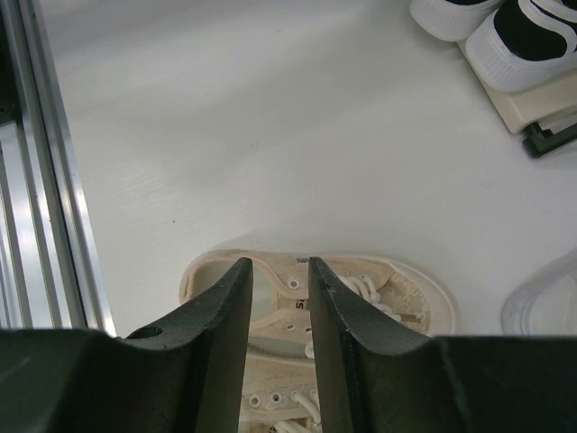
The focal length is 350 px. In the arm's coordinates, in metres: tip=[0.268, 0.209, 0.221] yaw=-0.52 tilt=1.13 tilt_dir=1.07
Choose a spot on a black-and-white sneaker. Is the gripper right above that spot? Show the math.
Black-and-white sneaker: pixel (524, 45)
Going straight down, the gripper lands at: (287, 288)
Error right in the picture: about 0.204 m
Error up in the picture: about 0.203 m
Picture right, in the arm's axes = (cos(yaw), sin(yaw)) = (cos(-0.52), sin(-0.52)) = (0.868, -0.497)
Picture up, in the arm's axes = (-sin(yaw), cos(yaw)) = (0.497, 0.868)
Move = error right * picture right + error up * picture up = 0.204 * (0.868, -0.497) + 0.203 * (0.497, 0.868) = (0.278, 0.075) m
New position = tip + move = (0.268, 0.209) + (0.278, 0.075) = (0.546, 0.284) m
Distance to move = sqrt(0.278^2 + 0.075^2) = 0.288 m
Lined up (within 0.02 m)? 0.288 >= 0.02, so no
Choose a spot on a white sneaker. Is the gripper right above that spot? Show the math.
White sneaker: pixel (279, 401)
Going straight down, the gripper lands at: (287, 288)
Error right in the picture: about -0.006 m
Error up in the picture: about -0.083 m
Picture right, in the arm's axes = (cos(yaw), sin(yaw)) = (cos(-0.52), sin(-0.52)) = (0.868, -0.497)
Picture up, in the arm's axes = (-sin(yaw), cos(yaw)) = (0.497, 0.868)
Move = error right * picture right + error up * picture up = -0.006 * (0.868, -0.497) + (-0.083) * (0.497, 0.868) = (-0.046, -0.069) m
New position = tip + move = (0.268, 0.209) + (-0.046, -0.069) = (0.222, 0.140) m
Distance to move = sqrt((-0.046)^2 + (-0.069)^2) = 0.083 m
Lined up (within 0.02 m)? 0.083 >= 0.02, so no
